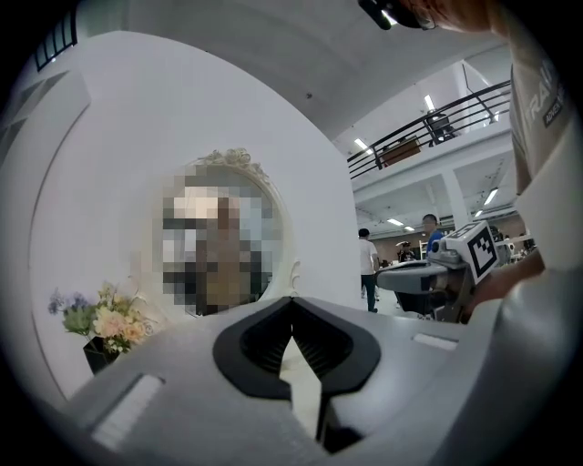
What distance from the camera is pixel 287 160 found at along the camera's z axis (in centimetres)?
75.5

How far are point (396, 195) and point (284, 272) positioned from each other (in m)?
3.840

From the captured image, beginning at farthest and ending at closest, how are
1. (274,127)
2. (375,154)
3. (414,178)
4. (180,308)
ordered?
(375,154), (414,178), (274,127), (180,308)

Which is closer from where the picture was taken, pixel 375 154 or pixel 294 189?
pixel 294 189

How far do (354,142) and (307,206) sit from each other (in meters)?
6.167

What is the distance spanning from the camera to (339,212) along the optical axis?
1.000 metres

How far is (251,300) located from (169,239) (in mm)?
390

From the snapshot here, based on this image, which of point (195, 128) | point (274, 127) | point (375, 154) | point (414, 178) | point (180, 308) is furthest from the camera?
point (375, 154)

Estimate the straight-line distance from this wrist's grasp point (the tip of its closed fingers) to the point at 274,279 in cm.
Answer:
50.2

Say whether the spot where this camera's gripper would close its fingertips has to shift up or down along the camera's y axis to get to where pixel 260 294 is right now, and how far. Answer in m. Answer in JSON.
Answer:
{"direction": "down", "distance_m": 0.223}

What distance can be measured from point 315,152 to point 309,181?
324mm

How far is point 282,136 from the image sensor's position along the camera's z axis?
2.546 ft

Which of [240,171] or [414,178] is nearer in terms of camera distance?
[240,171]

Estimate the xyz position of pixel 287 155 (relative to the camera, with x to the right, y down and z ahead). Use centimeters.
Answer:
(-2.7, -44.8, 76.5)

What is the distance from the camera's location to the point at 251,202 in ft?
1.999

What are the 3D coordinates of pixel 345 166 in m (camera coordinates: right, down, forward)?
(0.539, -0.639, 1.255)

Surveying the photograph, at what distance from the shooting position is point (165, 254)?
14.59 inches

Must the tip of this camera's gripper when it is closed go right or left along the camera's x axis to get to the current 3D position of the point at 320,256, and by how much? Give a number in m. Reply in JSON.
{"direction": "right", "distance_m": 0.157}

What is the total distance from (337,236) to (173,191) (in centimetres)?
94.0

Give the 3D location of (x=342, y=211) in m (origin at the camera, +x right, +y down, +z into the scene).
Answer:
(0.390, -0.141, 1.028)

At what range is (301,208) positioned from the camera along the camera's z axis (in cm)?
74.9

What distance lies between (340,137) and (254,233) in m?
6.227

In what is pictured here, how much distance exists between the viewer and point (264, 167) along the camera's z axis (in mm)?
656

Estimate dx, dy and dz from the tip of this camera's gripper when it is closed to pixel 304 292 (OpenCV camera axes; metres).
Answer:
(0.058, 0.271, 0.557)

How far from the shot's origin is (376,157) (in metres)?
3.045

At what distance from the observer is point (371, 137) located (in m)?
4.619
